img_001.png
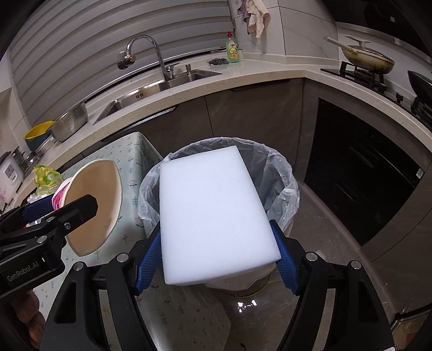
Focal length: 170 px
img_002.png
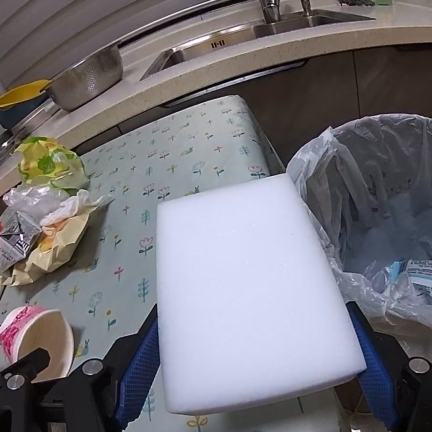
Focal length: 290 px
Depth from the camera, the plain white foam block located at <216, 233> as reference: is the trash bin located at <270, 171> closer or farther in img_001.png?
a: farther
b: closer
a

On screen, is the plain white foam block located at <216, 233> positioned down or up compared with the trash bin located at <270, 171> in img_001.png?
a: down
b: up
a

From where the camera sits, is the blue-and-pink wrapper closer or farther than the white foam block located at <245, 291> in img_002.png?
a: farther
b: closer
a

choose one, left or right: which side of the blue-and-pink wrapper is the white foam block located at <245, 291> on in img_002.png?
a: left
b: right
a

